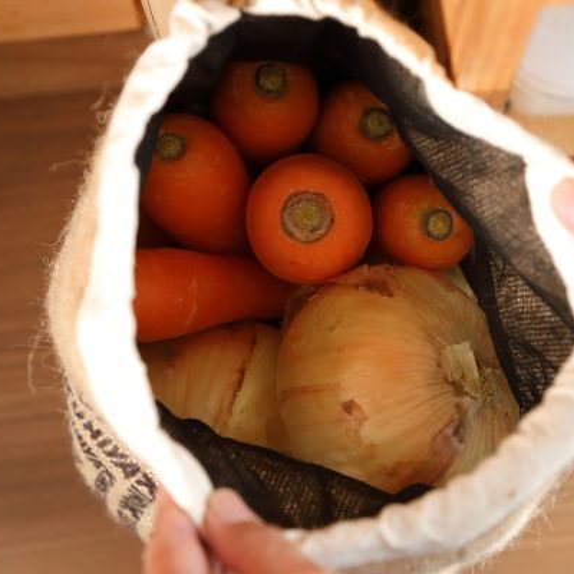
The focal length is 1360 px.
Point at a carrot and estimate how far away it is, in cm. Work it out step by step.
Pixel: (200, 292)
Endpoints: (135, 294), (293, 289)
Size in the image = √((293 − 135)² + (294 − 289)²) = 158 px
Real size ≈ 6.2 cm
Depth = focal length × real size ÷ size in the image = 1360 × 6.2 ÷ 158 = 53.4 cm
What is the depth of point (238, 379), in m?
0.547
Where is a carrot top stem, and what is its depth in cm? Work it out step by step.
Pixel: (307, 215)
Endpoints: (281, 227), (332, 205)
Size in the image = √((332 − 281)² + (227 − 205)²) = 56 px
Real size ≈ 2.1 cm
Depth = focal length × real size ÷ size in the image = 1360 × 2.1 ÷ 56 = 51.0 cm
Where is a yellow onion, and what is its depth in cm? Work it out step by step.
Pixel: (392, 378)
Endpoints: (286, 332), (510, 429)
Size in the image = √((510 − 286)² + (429 − 332)²) = 244 px
Real size ≈ 9.5 cm
Depth = focal length × real size ÷ size in the image = 1360 × 9.5 ÷ 244 = 53.0 cm
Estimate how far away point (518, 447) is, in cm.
44.4
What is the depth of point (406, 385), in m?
0.523
